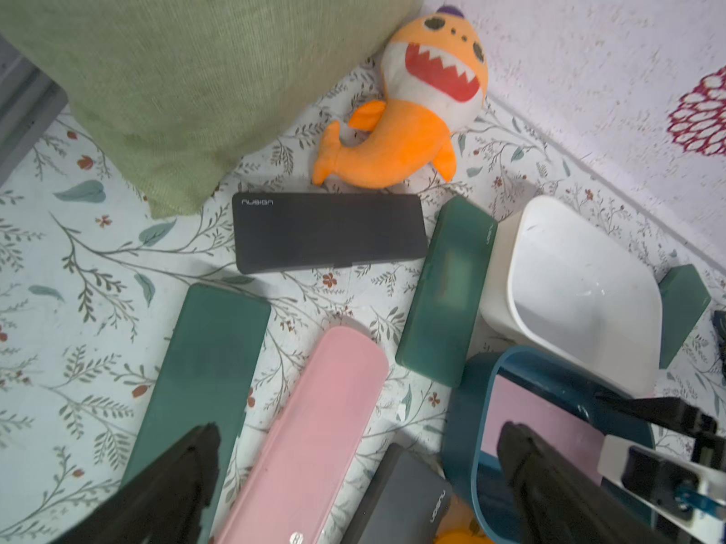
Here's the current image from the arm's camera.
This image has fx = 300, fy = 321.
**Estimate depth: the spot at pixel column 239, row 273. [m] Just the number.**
0.282

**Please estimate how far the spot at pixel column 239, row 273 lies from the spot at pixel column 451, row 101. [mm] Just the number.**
256

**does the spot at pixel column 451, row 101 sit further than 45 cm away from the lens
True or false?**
False

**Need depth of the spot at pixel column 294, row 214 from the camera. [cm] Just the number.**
28.5

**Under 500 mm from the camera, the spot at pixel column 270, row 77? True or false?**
True

